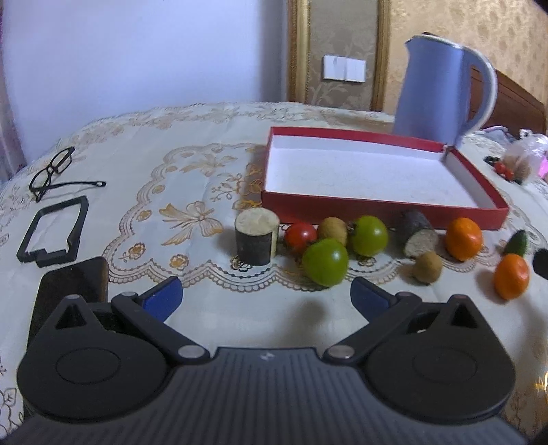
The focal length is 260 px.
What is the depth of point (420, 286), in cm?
18.0
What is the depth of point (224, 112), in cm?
56.6
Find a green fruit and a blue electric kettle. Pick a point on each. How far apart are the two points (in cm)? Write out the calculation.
Green fruit: pixel (326, 258), depth ≈ 17.3 cm
Blue electric kettle: pixel (434, 99), depth ≈ 34.8 cm
Offset in the image plane ≈ 35.1 cm
Depth offset = 34.8 - 17.3 = 17.5 cm
Distance = √(offset in the image plane² + depth offset²) = √(35.1² + 17.5²) = 39.2 cm
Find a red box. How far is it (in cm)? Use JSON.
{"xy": [320, 173], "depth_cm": 32.1}
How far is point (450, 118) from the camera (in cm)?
35.3
